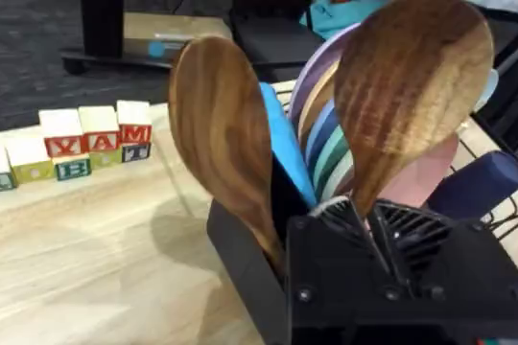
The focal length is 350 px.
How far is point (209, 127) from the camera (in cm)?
18.4
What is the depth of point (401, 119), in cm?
16.6
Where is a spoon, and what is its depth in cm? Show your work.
Position in the image: (416, 60)
Endpoints: (349, 39), (443, 139)
Apparent size = √((443 − 349)² + (139 − 39)²) = 137 px
Real size ≈ 6.5 cm
Distance from the camera = focal length × real size ÷ apparent size = 350 × 6.5 ÷ 137 = 16.6 cm
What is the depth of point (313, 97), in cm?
34.7
